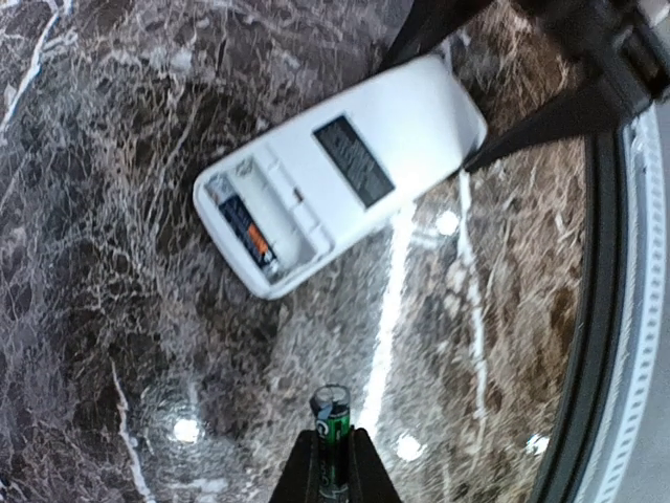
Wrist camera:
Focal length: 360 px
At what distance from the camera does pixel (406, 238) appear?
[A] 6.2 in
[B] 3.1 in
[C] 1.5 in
[A] 6.2 in
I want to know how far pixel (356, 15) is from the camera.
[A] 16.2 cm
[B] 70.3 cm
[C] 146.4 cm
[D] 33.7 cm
[A] 16.2 cm
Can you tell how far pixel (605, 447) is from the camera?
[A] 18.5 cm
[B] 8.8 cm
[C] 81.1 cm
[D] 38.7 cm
[A] 18.5 cm
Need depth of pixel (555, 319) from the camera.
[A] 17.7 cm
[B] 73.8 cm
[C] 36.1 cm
[A] 17.7 cm
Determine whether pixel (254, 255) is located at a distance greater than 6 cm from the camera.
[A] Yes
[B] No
[A] Yes
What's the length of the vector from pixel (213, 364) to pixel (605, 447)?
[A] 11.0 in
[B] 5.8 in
[A] 11.0 in
